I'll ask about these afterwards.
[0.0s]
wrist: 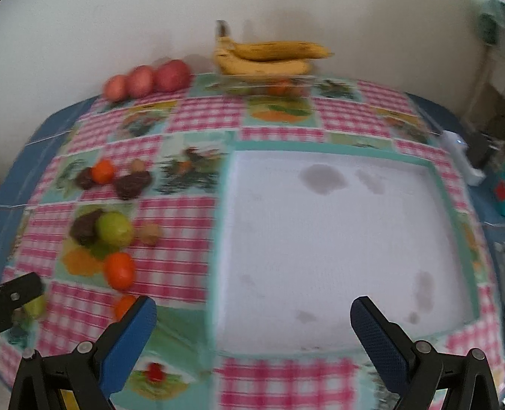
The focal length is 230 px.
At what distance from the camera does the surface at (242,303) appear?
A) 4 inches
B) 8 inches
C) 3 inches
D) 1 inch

B)

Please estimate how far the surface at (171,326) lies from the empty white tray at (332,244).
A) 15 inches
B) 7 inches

B)

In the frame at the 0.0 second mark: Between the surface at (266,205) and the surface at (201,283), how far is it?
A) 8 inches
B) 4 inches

B)

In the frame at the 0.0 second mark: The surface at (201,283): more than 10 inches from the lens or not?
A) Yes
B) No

B)

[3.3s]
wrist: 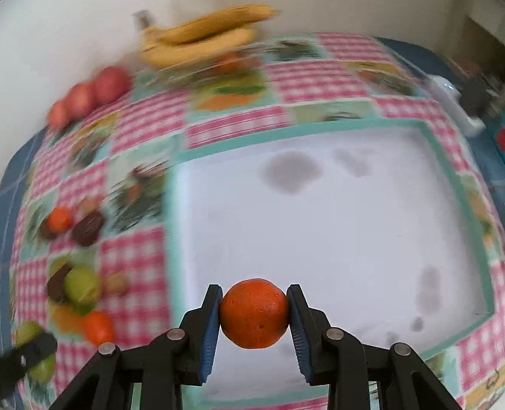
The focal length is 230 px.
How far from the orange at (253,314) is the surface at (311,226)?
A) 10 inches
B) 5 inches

B)

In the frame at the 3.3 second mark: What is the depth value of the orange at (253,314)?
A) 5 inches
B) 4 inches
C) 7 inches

B)

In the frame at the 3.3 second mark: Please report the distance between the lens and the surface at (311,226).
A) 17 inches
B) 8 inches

B)

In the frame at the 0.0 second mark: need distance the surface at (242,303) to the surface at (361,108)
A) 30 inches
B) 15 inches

B)

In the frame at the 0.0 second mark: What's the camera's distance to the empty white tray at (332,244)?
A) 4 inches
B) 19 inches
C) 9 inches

C)

